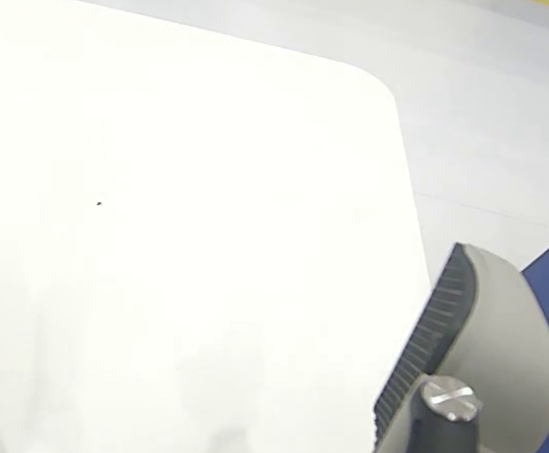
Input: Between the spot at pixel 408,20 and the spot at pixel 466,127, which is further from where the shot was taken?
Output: The spot at pixel 408,20 sits farther back.
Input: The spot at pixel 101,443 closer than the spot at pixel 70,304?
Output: yes
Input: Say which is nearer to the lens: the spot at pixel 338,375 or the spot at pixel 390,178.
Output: The spot at pixel 338,375, I think.
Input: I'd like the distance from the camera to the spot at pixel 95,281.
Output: About 28cm from the camera.
